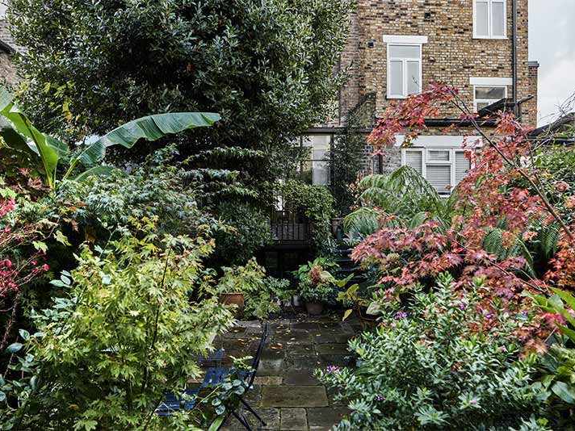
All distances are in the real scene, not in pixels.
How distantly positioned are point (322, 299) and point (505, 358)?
200 inches

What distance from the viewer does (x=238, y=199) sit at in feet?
21.9

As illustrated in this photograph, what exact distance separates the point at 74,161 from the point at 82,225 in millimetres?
1683

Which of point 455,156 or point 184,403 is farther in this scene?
point 455,156

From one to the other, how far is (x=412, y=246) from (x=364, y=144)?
24.7ft

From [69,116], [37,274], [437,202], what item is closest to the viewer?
[37,274]

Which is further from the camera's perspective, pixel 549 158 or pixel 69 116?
pixel 69 116

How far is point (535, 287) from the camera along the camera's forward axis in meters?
2.55

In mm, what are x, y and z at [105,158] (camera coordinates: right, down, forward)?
(-3139, -981, 6613)

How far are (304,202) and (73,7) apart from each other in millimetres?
5274

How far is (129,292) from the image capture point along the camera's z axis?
1746 mm

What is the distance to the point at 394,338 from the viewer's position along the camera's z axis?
2111mm

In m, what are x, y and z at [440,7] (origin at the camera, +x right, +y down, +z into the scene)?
(4.78, -6.50, 12.12)

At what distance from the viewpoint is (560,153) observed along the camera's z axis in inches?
219

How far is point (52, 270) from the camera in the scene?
3.11m

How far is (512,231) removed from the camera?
9.66 feet

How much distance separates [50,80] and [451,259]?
714 centimetres

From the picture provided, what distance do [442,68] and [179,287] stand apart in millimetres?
12625

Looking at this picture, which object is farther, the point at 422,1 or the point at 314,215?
the point at 422,1

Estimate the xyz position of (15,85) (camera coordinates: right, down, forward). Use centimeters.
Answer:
(-612, -292, 861)

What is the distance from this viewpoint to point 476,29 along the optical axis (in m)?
12.2

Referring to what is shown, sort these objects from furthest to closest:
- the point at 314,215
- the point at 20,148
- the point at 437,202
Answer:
the point at 314,215 > the point at 437,202 > the point at 20,148

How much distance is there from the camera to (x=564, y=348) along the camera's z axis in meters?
2.31
